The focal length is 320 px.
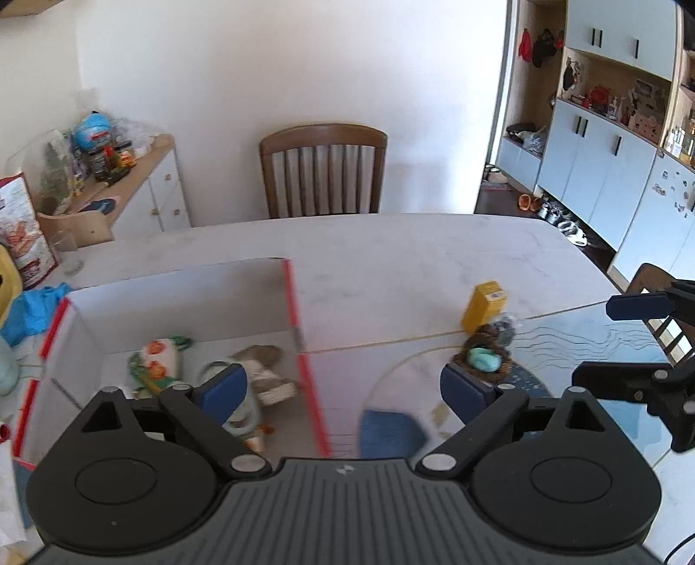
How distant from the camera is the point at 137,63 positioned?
2.437ft

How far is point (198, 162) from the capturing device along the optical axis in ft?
3.501

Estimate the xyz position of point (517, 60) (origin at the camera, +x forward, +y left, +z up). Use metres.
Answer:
(2.101, -1.567, 2.084)

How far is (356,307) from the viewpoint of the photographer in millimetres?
433

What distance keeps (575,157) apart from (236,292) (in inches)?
100.14

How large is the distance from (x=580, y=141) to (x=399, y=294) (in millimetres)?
2337

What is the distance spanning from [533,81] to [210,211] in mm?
3022

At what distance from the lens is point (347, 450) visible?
0.946 ft

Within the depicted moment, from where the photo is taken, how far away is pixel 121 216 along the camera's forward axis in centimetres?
61.5

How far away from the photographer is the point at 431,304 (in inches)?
17.32

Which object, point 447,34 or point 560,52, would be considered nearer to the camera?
point 447,34

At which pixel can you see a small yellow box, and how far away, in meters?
[484,307], 0.356 meters

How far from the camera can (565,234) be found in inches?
78.57

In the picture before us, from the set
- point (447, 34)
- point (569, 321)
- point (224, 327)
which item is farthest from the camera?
point (447, 34)

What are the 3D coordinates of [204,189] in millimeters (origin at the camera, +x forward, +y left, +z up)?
(1144, 546, 389)

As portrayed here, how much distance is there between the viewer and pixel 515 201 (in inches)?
96.32

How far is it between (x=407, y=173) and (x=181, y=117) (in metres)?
0.918

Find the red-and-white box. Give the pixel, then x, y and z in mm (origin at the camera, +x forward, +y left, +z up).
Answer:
(174, 300), at (328, 189, -12)

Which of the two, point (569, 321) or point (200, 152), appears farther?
point (200, 152)

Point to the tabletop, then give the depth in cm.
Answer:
(391, 257), 51.5 cm
